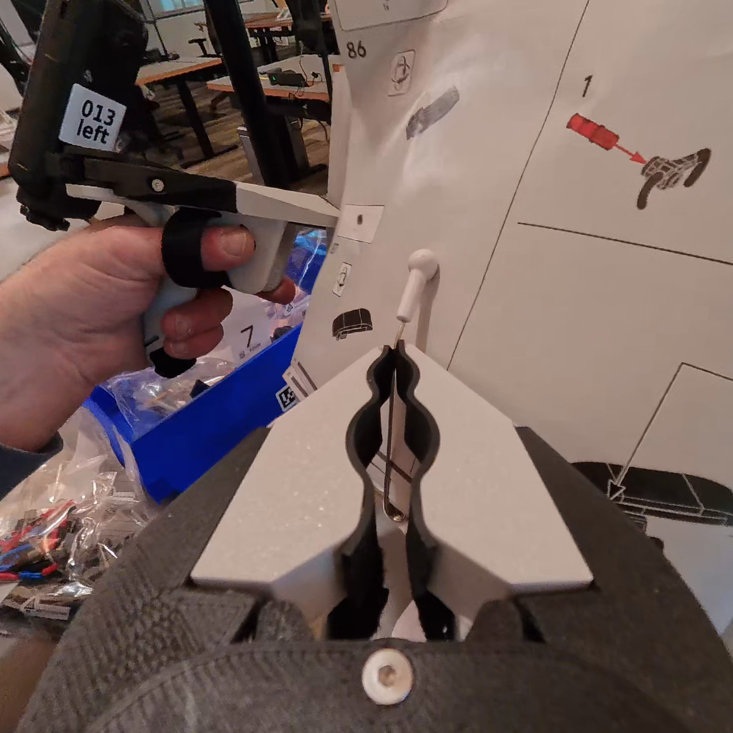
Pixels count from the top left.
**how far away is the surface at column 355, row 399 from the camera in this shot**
~10.3 centimetres

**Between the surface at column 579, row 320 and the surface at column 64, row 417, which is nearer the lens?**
the surface at column 579, row 320

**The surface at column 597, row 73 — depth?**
~12.4 centimetres

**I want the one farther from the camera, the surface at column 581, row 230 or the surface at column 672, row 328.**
the surface at column 581, row 230

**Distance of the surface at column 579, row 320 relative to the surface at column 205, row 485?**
~10.0 centimetres

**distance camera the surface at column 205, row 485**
~8.1 centimetres

